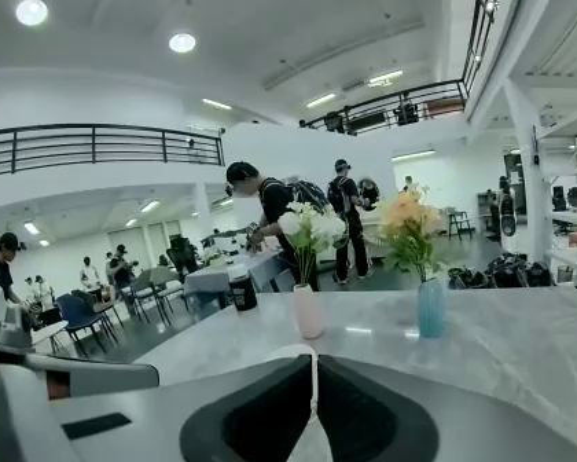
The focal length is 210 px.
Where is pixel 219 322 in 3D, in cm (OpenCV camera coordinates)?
(-24.0, 30.1, 65.0)

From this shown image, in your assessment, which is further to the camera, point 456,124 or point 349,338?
point 456,124

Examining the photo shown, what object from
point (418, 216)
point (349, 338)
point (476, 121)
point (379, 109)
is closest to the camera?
point (418, 216)

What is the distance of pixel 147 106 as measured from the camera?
3.922 metres

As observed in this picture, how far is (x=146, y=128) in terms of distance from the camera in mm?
3756

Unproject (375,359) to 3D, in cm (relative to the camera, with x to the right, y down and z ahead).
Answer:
(15.7, 23.6, 31.7)

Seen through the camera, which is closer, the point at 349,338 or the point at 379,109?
the point at 349,338

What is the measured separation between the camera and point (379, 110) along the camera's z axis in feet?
14.458

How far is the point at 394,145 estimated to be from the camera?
4173 millimetres

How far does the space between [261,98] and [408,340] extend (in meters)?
7.522

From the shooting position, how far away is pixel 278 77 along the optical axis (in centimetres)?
604.9

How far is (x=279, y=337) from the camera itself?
0.483 m

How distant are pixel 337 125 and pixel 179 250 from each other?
15.340ft

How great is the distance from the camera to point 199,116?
5165mm

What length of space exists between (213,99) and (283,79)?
2.397 metres

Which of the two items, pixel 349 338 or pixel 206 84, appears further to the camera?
pixel 206 84

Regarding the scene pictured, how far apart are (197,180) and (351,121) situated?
12.953 ft

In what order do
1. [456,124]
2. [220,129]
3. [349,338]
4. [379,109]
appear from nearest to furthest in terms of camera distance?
[349,338]
[456,124]
[379,109]
[220,129]

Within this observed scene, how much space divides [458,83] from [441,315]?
18.584ft

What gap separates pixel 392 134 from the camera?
4.141 m

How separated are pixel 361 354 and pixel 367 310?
18.8cm

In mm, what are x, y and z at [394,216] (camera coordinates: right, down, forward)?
(198, -31, 359)

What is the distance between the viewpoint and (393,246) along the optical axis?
374mm
